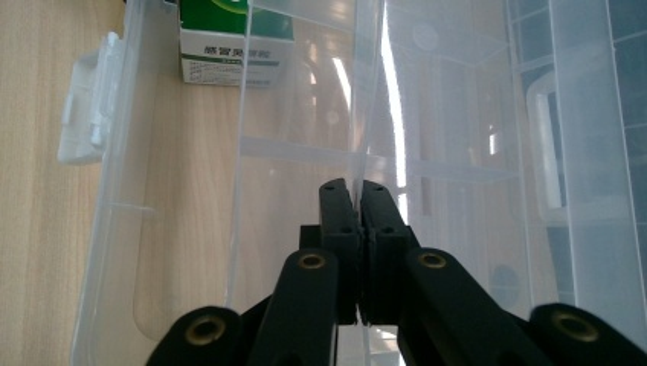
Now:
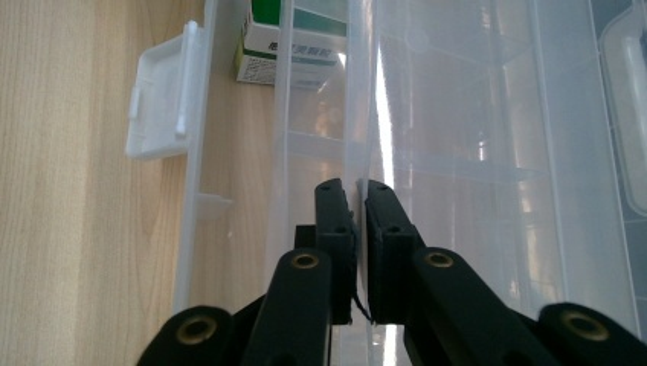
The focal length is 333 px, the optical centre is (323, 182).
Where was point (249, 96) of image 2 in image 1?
[200, 96]
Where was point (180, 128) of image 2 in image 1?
[95, 139]
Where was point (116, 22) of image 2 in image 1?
[62, 25]
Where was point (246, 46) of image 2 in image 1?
[183, 51]
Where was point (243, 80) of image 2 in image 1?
[191, 81]
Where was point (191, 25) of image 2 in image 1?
[111, 36]
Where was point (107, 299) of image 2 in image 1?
[55, 296]
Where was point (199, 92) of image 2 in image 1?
[115, 103]
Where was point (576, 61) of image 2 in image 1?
[522, 59]
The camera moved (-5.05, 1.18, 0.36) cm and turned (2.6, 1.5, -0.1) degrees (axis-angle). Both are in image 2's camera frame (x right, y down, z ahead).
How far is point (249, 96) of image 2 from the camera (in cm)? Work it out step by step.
Same point in image 1: (200, 96)
Lens distortion: small
With the camera's turn undone = (200, 96) rotated by (-2.6, -1.5, 0.1) degrees = (192, 111)
Parallax in x = 192 - 249 = -57 px
Pixels from centre = 192 - 323 = -131 px
Depth = (focal length * move right - pixels from centre * move ahead) / parallax = (333 * (-5.05) - (-131) * 0.36) / (-57) = (-1681.65 - (-47.16)) / (-57) = -1634.49 / (-57) = 28.7 cm
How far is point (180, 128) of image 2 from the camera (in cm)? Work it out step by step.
Same point in image 1: (95, 139)
Lens distortion: small
With the camera's turn undone = (95, 139) rotated by (-2.6, -1.5, 0.1) degrees = (83, 153)
Parallax in x = 83 - 180 = -97 px
Pixels from centre = 83 - 323 = -240 px
Depth = (focal length * move right - pixels from centre * move ahead) / parallax = (333 * (-5.05) - (-240) * 0.36) / (-97) = (-1681.65 - (-86.4)) / (-97) = -1595.25 / (-97) = 16.4 cm
